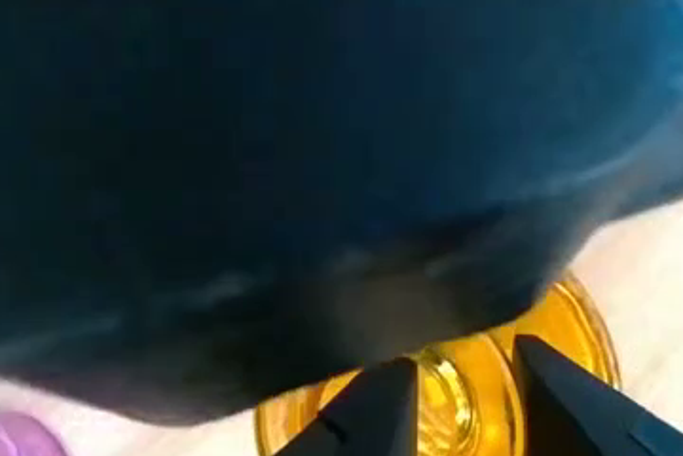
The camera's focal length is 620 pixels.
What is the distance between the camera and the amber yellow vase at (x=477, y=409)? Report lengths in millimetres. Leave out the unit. 107
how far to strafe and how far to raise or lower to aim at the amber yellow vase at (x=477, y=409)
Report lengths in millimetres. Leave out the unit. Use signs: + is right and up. 1, -6
